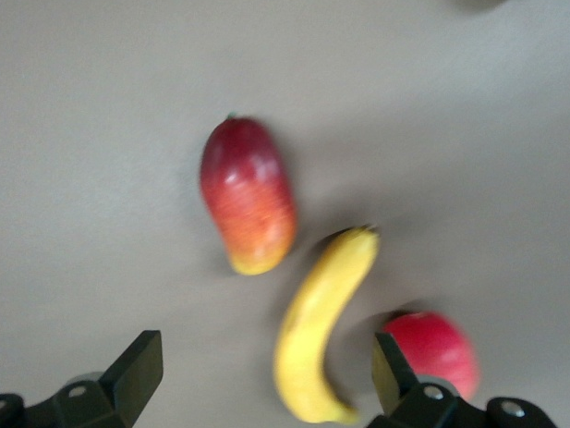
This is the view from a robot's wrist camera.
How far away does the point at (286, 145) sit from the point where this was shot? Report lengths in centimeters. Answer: Roughly 30.6 centimeters.
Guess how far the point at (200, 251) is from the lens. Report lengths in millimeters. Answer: Roughly 320 millimeters.
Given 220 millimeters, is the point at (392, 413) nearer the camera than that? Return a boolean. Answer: True
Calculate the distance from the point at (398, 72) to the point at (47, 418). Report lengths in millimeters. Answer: Roughly 310 millimeters.
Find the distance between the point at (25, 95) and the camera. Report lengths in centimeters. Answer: Roughly 29.8 centimeters.
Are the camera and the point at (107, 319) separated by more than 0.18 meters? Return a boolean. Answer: True
